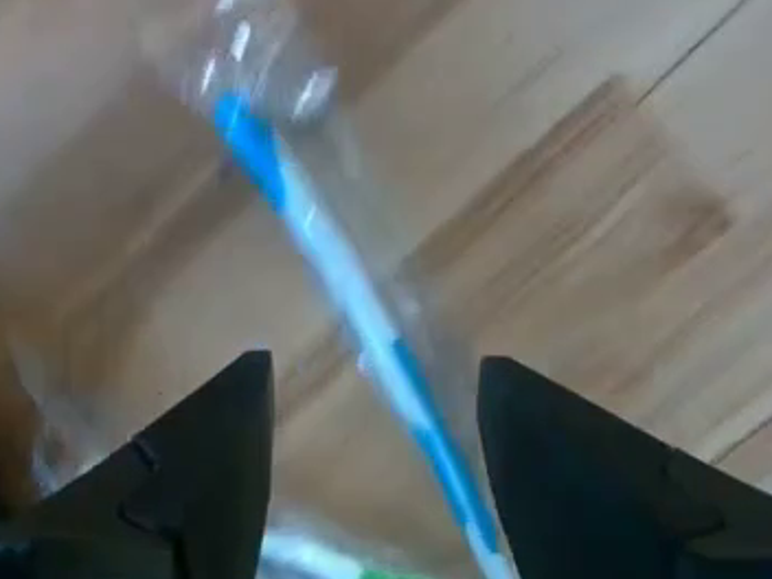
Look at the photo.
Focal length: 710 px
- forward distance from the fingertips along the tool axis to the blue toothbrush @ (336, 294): 2 inches
